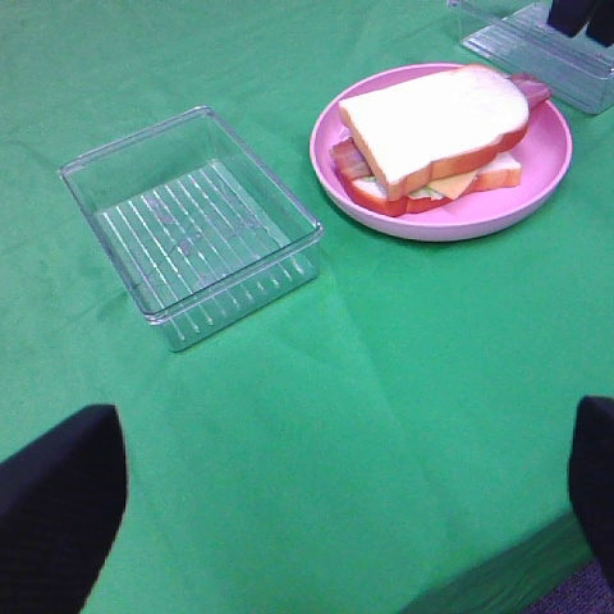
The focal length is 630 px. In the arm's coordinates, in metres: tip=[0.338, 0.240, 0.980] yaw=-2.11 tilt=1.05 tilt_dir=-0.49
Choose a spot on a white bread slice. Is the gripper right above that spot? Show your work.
White bread slice: at (426, 128)
Going straight down, the gripper lands: below the picture
Offset right in the picture ~ 0.052 m
Offset up in the picture ~ 0.354 m
Picture right, in the arm's axes = (cos(yaw), sin(yaw)) = (cos(-2.11), sin(-2.11)) = (-0.513, -0.858)
Picture up, in the arm's axes = (-sin(yaw), cos(yaw)) = (0.858, -0.513)
Move = offset right * picture right + offset up * picture up = 0.052 * (-0.513, -0.858) + 0.354 * (0.858, -0.513) = (0.277, -0.226) m
Goal = tip + move = (0.338, 0.240) + (0.277, -0.226) = (0.615, 0.014) m
Length of the move = sqrt(0.277**2 + (-0.226)**2) = 0.357 m
Lined up (within 0.02 m)? 0.357 >= 0.02, so no
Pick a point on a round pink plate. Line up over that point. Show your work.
Round pink plate: at (480, 214)
Going straight down, the gripper lands: below the picture
Offset right in the picture ~ 0.091 m
Offset up in the picture ~ 0.302 m
Picture right, in the arm's axes = (cos(yaw), sin(yaw)) = (cos(-2.11), sin(-2.11)) = (-0.513, -0.858)
Picture up, in the arm's axes = (-sin(yaw), cos(yaw)) = (0.858, -0.513)
Move = offset right * picture right + offset up * picture up = 0.091 * (-0.513, -0.858) + 0.302 * (0.858, -0.513) = (0.212, -0.233) m
Goal = tip + move = (0.338, 0.240) + (0.212, -0.233) = (0.550, 0.007) m
Length of the move = sqrt(0.212**2 + (-0.233)**2) = 0.315 m
Lined up before moving (within 0.02 m)? 0.315 >= 0.02, so no
